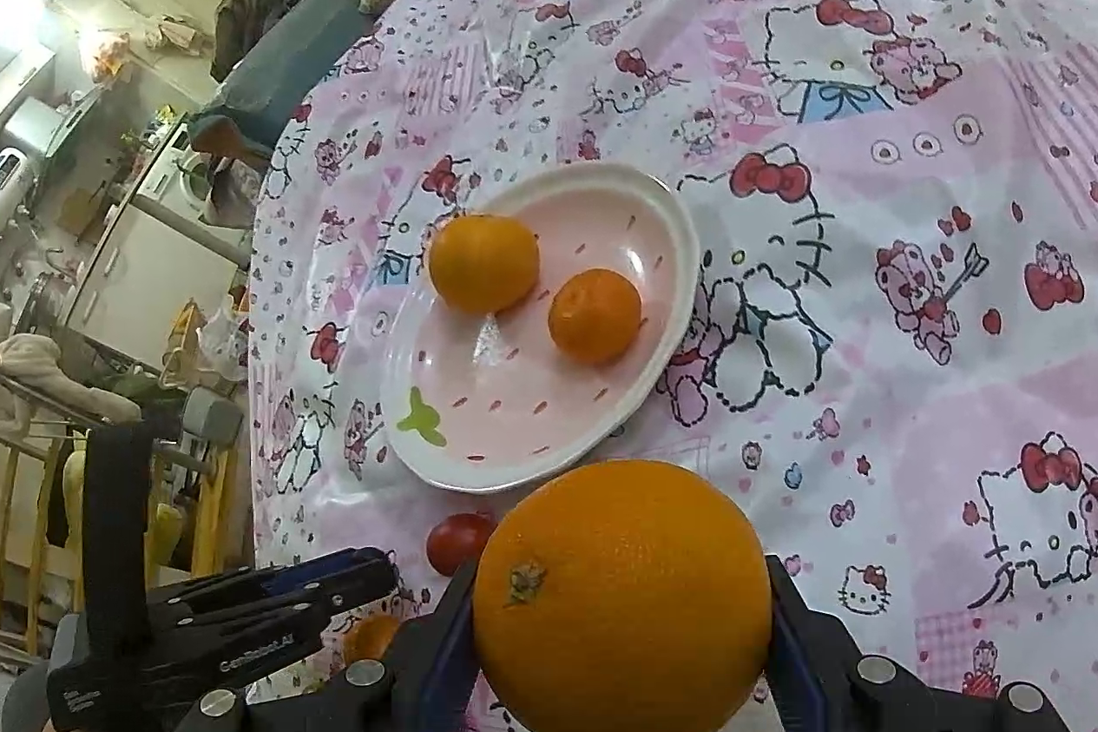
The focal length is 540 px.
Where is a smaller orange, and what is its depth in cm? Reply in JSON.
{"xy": [595, 310], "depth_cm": 23.4}
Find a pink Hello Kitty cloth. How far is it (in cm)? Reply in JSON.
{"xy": [996, 138], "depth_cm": 17.1}
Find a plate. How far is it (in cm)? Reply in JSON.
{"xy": [484, 408], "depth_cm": 28.6}
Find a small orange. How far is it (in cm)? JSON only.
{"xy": [484, 260], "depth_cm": 26.8}
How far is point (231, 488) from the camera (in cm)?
123.3
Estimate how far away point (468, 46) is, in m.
0.438
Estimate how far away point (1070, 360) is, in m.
0.149
